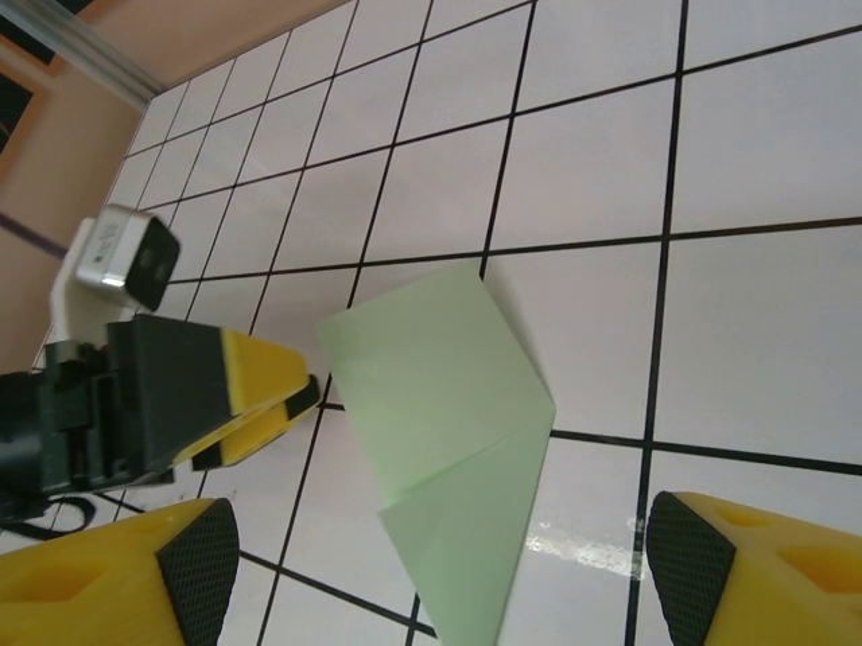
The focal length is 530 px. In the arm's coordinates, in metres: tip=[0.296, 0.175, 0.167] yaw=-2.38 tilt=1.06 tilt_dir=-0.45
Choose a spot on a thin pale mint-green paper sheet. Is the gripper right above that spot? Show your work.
Thin pale mint-green paper sheet: pixel (450, 407)
Going straight down, the gripper lands at: (655, 571)
Gap right in the image ≈ -0.086 m
Gap up in the image ≈ 0.085 m
Image right, in the arm's axes = (cos(yaw), sin(yaw)) = (cos(-2.38), sin(-2.38)) = (-0.724, -0.690)
Image up, in the arm's axes = (-sin(yaw), cos(yaw)) = (0.690, -0.724)
Move = gap right * image right + gap up * image up = -0.086 * (-0.724, -0.690) + 0.085 * (0.690, -0.724) = (0.121, -0.002) m
Goal = tip + move = (0.296, 0.175) + (0.121, -0.002) = (0.417, 0.173) m
Length of the move = sqrt(0.121^2 + (-0.002)^2) = 0.121 m
Lined up (within 0.02 m)? 0.121 >= 0.02, so no
